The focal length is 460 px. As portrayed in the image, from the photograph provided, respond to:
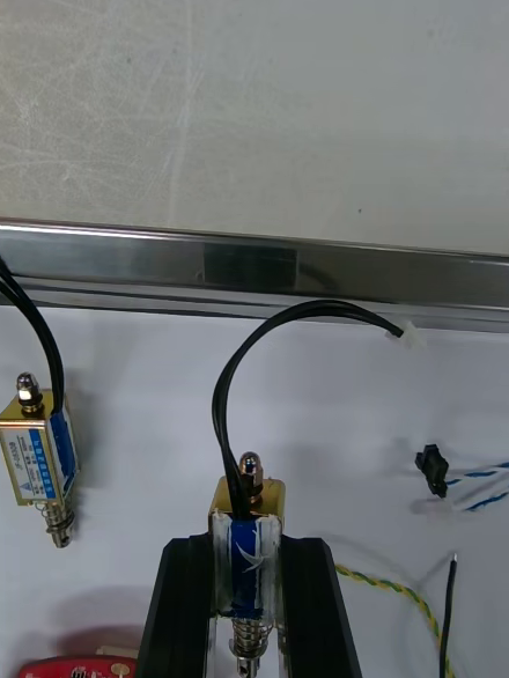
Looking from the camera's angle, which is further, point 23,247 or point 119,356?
point 119,356

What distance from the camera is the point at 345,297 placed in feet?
0.34

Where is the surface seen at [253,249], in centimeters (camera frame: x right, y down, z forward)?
(0.0, -2.0, 9.9)

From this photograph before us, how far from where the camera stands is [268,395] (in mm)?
137

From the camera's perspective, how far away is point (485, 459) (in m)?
0.14

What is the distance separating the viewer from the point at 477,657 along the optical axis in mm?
163

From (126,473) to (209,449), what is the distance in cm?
2.8

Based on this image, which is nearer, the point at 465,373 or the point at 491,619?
the point at 465,373

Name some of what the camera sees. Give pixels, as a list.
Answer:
- black lead (222, 397)

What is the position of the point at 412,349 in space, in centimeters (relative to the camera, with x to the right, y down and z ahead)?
(4.7, 0.3, 13.4)

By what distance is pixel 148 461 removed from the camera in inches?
5.57

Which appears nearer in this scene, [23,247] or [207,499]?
[23,247]

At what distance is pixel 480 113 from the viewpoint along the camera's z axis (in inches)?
4.81

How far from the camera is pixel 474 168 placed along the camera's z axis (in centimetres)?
12.5

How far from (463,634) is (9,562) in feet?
0.52

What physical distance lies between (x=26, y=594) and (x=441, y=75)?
204 mm

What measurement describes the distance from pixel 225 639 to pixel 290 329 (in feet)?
0.37

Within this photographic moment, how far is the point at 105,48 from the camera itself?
0.381ft
